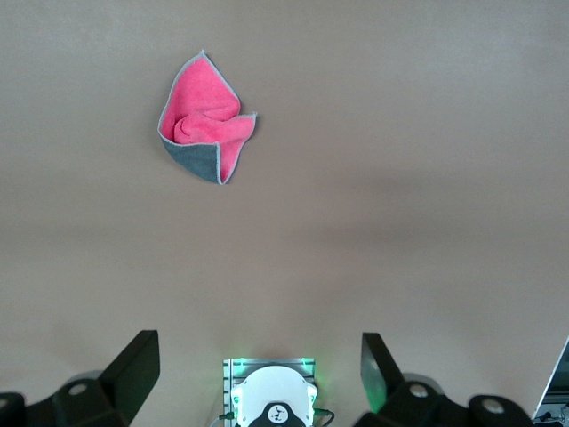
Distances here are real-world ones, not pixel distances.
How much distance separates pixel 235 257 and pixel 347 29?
1.384 feet

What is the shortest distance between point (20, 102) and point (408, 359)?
0.864 m

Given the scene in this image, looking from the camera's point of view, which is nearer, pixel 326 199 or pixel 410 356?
pixel 326 199

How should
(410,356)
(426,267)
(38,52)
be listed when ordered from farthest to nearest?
(410,356)
(426,267)
(38,52)

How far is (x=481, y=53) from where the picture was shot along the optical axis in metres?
0.545

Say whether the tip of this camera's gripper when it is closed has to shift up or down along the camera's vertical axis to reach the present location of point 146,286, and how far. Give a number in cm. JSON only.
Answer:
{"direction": "down", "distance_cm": 7.6}

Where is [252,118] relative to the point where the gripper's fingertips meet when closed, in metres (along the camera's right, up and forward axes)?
(-0.044, 0.211, 0.379)

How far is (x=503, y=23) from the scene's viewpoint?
53.1 cm

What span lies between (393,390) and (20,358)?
32.76 inches

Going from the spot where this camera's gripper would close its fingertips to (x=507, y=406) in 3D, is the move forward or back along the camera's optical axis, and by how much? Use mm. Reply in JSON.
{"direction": "back", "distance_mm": 70}

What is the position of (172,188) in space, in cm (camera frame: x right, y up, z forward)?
(-19.5, 4.5, 58.5)

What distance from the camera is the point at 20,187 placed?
1.849 ft

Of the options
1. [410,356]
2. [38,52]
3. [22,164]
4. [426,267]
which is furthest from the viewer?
[410,356]

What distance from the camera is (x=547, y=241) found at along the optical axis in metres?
0.674

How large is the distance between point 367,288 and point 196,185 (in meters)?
0.381

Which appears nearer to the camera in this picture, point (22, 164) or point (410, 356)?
point (22, 164)

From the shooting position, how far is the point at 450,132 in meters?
0.585

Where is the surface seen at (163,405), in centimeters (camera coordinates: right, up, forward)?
(-27.0, -41.6, 74.6)

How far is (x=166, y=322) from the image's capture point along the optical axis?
0.674m

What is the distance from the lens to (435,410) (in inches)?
3.78

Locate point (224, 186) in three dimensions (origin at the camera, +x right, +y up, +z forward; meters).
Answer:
(-0.107, 0.049, 0.590)

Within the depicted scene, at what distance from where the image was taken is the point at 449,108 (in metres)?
0.571

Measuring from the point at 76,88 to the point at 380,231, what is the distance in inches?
21.95

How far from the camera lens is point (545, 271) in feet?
2.288

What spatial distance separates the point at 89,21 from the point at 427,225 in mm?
641

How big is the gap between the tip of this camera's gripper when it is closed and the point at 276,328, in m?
0.561

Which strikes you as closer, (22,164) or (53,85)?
(53,85)
